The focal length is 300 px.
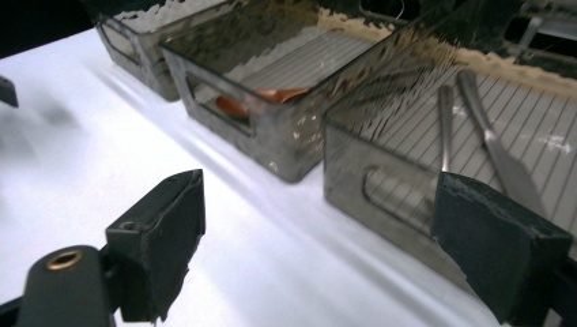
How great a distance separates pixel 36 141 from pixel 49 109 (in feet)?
0.185

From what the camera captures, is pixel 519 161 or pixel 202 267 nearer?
pixel 202 267

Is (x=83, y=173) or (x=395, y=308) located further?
(x=83, y=173)

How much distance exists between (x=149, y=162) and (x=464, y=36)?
1.138 ft

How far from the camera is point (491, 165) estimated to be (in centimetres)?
22.9

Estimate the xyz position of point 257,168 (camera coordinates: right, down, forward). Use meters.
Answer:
(-0.025, 0.004, 0.245)

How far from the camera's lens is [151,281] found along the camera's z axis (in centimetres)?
6.2

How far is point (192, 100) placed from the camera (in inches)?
10.58

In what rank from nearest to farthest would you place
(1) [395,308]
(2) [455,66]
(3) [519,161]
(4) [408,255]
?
1. (1) [395,308]
2. (4) [408,255]
3. (3) [519,161]
4. (2) [455,66]

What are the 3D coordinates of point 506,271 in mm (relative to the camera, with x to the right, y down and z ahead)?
(49, 24, 66)

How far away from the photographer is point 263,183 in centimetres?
23.4

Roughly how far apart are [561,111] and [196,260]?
1.103ft

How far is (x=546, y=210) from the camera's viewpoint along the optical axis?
200 millimetres

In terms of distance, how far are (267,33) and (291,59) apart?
0.042 m

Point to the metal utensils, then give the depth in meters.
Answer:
(501,160), 0.228 meters

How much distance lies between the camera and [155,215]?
6.5 centimetres

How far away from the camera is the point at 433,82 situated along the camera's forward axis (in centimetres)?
30.9

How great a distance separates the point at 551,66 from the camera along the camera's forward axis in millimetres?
282
